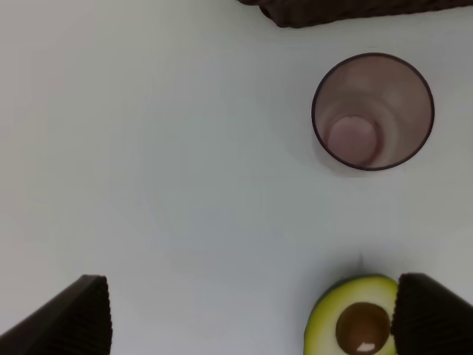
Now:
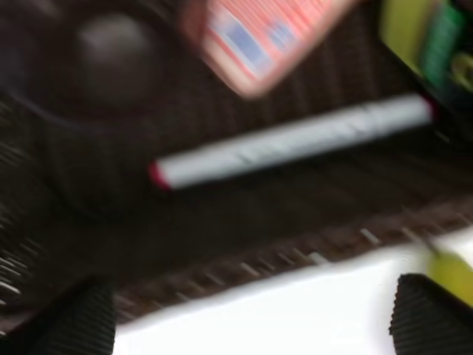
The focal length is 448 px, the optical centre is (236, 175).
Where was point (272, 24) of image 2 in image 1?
out of view
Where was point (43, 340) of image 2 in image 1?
on the gripper
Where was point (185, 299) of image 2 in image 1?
out of view
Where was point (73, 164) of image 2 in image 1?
out of view
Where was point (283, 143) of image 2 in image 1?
out of view
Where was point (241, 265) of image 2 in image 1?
out of view
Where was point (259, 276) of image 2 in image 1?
out of view
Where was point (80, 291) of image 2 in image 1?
on the gripper
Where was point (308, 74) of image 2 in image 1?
out of view
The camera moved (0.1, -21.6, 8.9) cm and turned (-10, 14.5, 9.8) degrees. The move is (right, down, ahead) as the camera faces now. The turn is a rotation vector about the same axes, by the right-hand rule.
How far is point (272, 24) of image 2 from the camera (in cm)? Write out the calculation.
Same point in image 1: out of view, so can't triangulate
Depth by eye ≈ 21.6 cm
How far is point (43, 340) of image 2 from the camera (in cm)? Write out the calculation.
Same point in image 1: it moves with the camera, so can't triangulate
Depth by eye ≈ 8.0 cm
